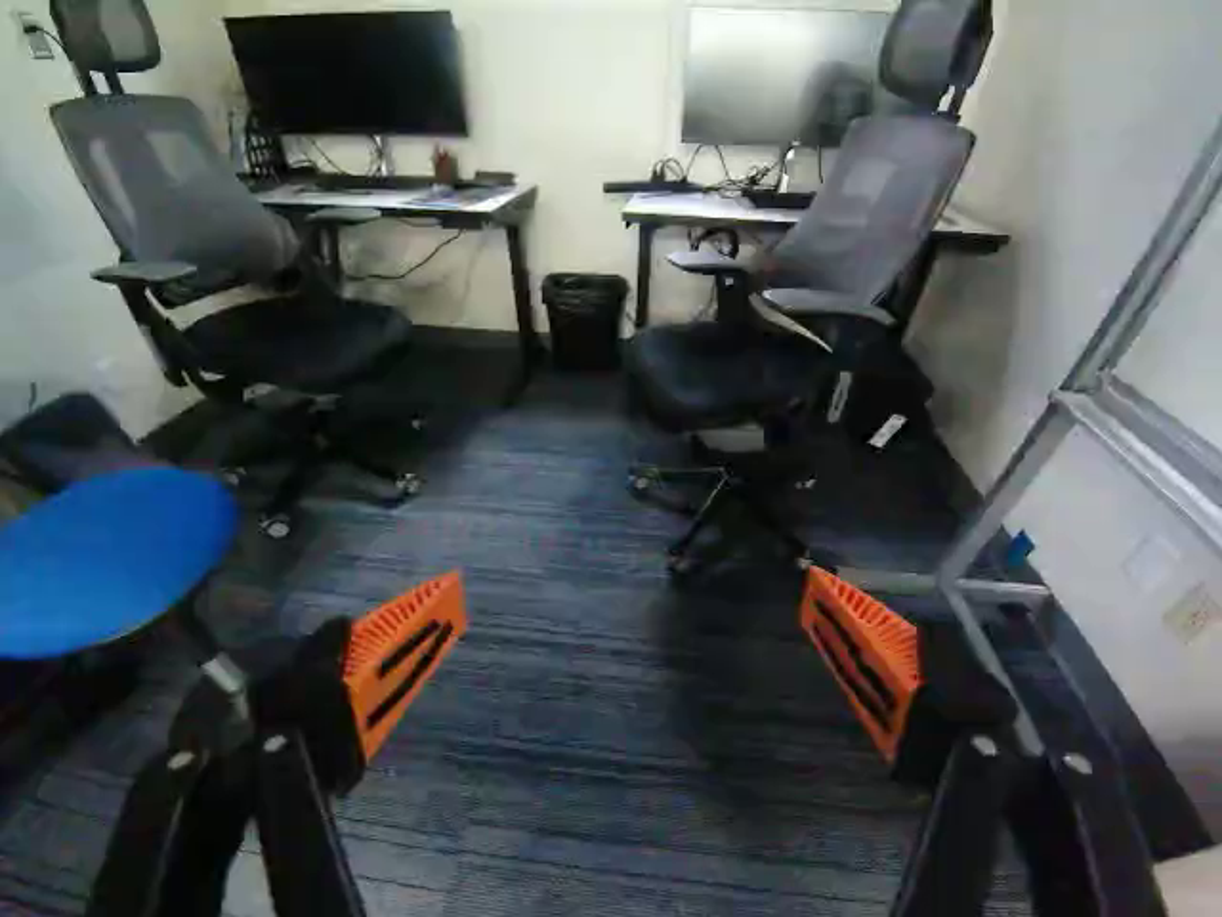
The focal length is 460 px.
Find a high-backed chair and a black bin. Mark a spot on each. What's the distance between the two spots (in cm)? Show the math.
High-backed chair: at (869, 213), depth ≈ 93.6 cm
Black bin: at (583, 321), depth ≈ 207.6 cm
Offset across the image ≈ 72.5 cm
Depth offset = 207.6 - 93.6 = 114.0 cm
Total distance = √(offset across the image² + depth offset²) = √(72.5² + 114.0²) = 135.1 cm
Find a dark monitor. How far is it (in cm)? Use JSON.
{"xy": [346, 81], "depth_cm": 159.8}
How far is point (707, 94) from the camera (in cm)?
159.1
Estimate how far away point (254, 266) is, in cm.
125.1
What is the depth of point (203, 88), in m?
1.654
